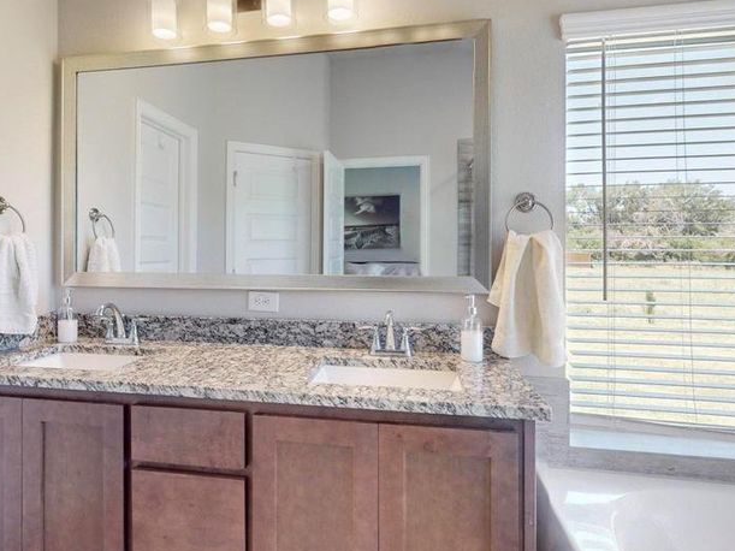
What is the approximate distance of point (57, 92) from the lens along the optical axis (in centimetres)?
192

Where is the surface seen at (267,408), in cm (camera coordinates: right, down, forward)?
(-26, 34, 133)

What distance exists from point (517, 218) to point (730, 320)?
722 millimetres

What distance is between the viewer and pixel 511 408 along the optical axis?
4.08 ft

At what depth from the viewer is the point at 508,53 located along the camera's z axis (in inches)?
68.8

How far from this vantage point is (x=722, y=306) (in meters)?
1.74

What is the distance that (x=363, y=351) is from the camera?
179 centimetres

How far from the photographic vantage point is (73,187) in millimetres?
1932

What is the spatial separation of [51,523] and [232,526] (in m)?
0.55

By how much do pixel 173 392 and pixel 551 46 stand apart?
1621 millimetres

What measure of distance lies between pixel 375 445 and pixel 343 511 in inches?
7.5

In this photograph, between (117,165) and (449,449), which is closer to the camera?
(449,449)

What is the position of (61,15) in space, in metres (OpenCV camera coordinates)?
(-1.26, -1.07, 1.92)

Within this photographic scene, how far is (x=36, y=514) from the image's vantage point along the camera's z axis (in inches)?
55.1

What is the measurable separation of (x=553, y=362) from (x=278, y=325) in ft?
3.06

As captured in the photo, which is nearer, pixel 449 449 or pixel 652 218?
pixel 449 449

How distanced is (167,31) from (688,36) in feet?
5.84

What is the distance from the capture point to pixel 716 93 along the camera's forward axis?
170 centimetres

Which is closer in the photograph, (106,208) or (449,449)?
(449,449)

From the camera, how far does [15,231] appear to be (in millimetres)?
1737

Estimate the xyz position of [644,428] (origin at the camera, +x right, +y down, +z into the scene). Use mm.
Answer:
(892, 494, 1784)
